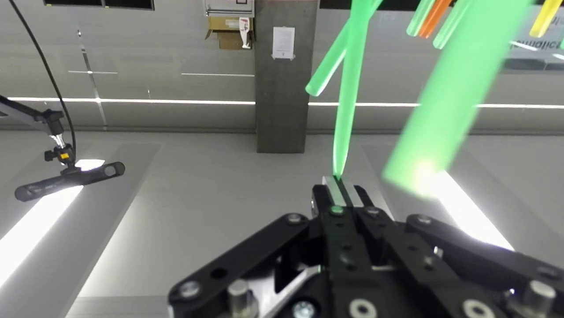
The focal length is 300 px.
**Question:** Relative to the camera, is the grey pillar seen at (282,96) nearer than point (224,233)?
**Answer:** No.

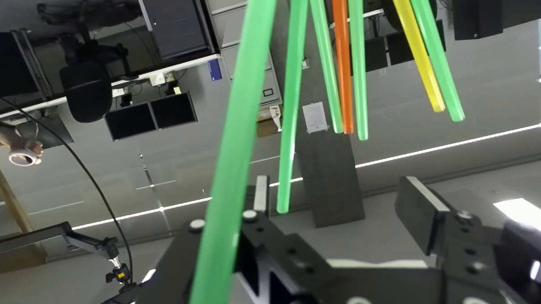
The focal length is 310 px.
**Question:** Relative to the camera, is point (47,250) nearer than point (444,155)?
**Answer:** No.

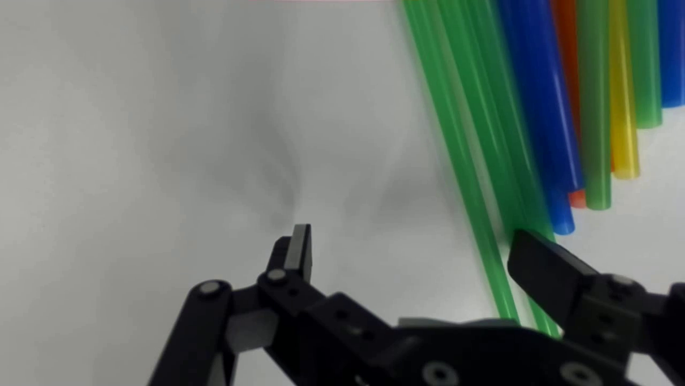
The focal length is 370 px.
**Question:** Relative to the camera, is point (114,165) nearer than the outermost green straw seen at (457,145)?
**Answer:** No.

